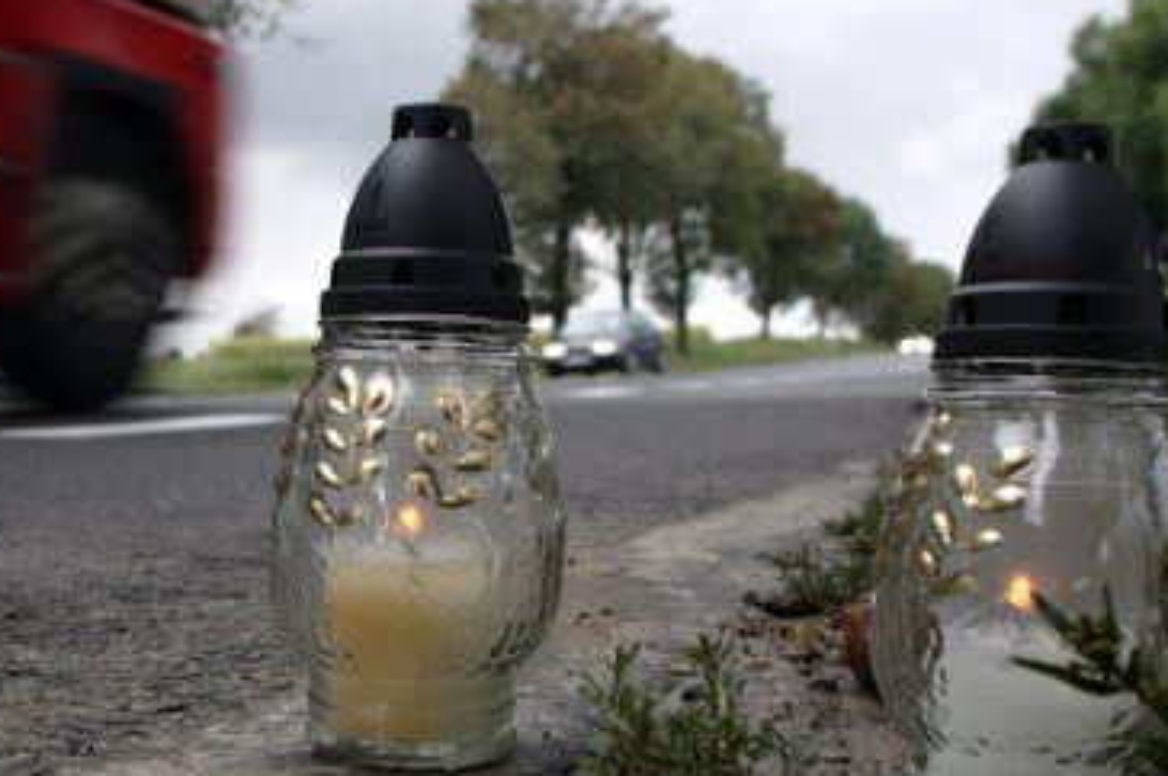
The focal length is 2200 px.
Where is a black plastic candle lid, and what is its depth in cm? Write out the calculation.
Location: (1063, 261)
Opposite edges: (1050, 357), (1082, 123)
Apparent span = √((1082 − 1050)² + (357 − 123)²) = 236 px
Physical span ≈ 6.7 cm
Distance = focal length × physical span ÷ apparent span = 2200 × 6.7 ÷ 236 = 62.5 cm
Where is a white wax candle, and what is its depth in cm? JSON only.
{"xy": [1025, 745], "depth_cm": 63.6}
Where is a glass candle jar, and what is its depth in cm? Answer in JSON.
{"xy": [1044, 514], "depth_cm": 64.0}
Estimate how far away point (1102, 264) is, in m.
0.62
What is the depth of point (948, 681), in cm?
65.0
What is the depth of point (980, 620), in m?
0.65
